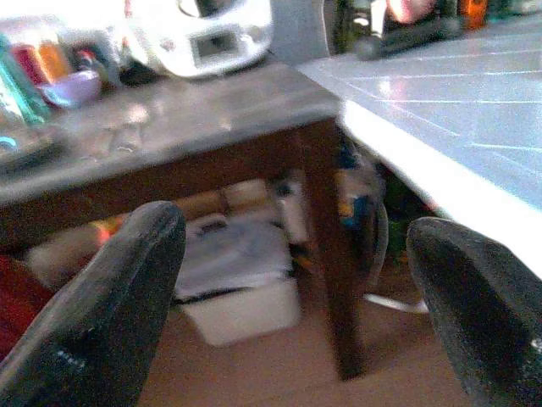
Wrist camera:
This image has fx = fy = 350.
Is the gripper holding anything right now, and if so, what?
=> Nothing, it's empty
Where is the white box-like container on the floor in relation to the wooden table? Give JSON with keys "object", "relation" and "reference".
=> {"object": "white container", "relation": "under", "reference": "wooden table"}
Distance, the spot at pixel (417, 184) to the spot at pixel (506, 303) in centimeters? Tell me briefly.
=> Close to 28.4 centimeters.
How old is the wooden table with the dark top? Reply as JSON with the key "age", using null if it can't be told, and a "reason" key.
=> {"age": null, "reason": "The photo can't show how old the table is."}
how far the white bin at (240, 298) from the spot at pixel (290, 203)
I need it in centimeters. Tell me briefly.
=> That's roughly 31.9 centimeters.
Any idea how far the spot at pixel (507, 125) is from the spot at pixel (63, 161) in centimeters? Tell me briefly.
=> Roughly 55.5 centimeters in a straight line.
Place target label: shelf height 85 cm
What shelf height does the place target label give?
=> 85 cm
